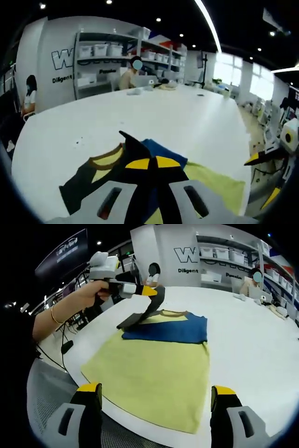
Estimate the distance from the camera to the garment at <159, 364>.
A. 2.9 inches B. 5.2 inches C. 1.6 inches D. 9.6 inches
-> D. 9.6 inches
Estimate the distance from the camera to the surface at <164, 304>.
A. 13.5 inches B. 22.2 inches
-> B. 22.2 inches
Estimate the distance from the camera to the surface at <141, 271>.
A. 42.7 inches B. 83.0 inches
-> B. 83.0 inches
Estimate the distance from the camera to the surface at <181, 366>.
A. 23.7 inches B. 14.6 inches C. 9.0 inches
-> C. 9.0 inches
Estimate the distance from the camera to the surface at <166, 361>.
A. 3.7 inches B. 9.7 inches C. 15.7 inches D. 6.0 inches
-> B. 9.7 inches
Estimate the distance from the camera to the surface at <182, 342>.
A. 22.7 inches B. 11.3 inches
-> B. 11.3 inches
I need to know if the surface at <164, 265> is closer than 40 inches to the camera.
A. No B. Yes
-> A. No
